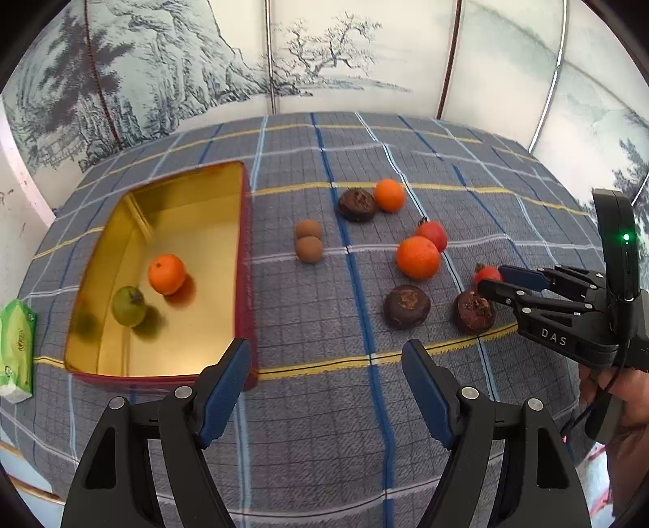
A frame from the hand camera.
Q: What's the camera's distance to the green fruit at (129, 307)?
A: Around 6.6in.
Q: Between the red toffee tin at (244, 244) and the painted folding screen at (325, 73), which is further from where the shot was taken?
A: That would be the painted folding screen.
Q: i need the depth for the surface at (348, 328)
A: It's about 7.7in away.
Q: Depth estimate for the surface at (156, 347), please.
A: 7.0in or so.
